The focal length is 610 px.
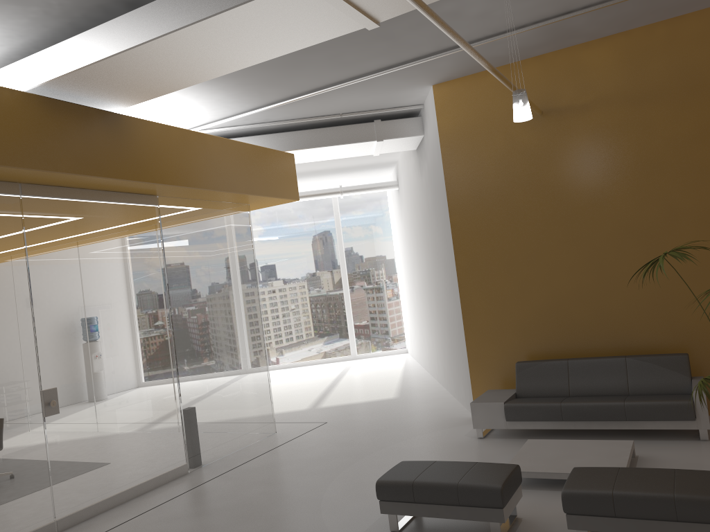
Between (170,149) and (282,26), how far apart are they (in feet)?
8.58

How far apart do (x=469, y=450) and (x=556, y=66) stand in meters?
4.71

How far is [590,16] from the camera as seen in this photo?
260 inches

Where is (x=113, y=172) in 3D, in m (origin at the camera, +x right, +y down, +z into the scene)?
(-2.41, -0.94, 6.14)

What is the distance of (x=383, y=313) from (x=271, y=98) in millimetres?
9110

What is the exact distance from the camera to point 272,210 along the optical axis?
16302 millimetres

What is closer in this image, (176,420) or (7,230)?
(7,230)

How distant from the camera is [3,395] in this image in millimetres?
5419

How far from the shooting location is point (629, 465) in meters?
5.60

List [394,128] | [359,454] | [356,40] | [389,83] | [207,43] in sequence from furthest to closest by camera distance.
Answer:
[394,128]
[389,83]
[359,454]
[356,40]
[207,43]

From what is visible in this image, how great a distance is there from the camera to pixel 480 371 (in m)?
8.13

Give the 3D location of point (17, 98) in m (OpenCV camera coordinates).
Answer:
(-2.93, -1.46, 5.34)

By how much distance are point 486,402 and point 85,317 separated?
14.6 feet

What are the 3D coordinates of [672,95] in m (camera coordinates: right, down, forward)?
(3.60, -1.93, 6.97)

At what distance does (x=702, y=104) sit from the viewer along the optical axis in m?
6.83

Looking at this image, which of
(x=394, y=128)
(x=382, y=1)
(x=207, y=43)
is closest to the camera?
(x=382, y=1)

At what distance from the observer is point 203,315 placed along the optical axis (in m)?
7.72

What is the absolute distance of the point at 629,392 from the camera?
22.3 ft

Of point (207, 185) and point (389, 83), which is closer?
point (207, 185)

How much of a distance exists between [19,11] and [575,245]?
6259 mm

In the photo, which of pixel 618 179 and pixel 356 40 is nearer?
pixel 356 40

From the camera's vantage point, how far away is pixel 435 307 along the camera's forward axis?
415 inches

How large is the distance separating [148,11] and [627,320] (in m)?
6.03
